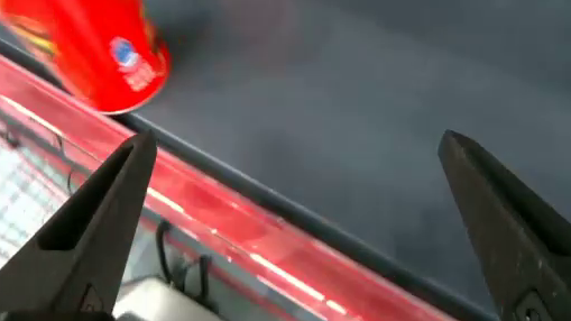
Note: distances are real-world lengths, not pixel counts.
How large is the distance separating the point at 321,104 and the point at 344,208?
0.209 ft

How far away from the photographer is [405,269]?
17.8cm

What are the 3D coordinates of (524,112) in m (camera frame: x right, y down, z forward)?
(0.132, -0.027, 0.212)

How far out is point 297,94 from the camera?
0.728ft

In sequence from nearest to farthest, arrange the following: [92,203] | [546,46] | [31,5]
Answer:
[92,203], [31,5], [546,46]

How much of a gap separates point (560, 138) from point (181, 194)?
20.6 cm

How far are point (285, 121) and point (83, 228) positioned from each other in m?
0.14

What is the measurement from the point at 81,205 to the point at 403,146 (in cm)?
16.5

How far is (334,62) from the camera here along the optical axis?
0.758 ft

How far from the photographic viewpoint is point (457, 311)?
17.2 centimetres

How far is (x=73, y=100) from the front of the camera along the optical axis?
0.23 metres

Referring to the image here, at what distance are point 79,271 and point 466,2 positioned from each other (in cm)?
26.7

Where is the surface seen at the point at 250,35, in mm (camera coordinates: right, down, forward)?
(-23, -83, 244)

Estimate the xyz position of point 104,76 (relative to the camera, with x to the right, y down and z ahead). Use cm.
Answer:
(-9.7, -4.5, 19.2)

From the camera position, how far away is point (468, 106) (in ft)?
0.70

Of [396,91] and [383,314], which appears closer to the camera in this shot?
[383,314]

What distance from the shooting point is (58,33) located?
0.16 metres

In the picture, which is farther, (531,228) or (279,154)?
(279,154)

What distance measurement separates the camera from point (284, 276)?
183mm

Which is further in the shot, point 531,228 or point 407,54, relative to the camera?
point 407,54

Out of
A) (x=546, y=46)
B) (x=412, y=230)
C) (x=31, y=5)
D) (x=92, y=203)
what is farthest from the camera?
(x=546, y=46)

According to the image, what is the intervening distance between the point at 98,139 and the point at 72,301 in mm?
169

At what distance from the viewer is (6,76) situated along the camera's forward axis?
9.54 inches
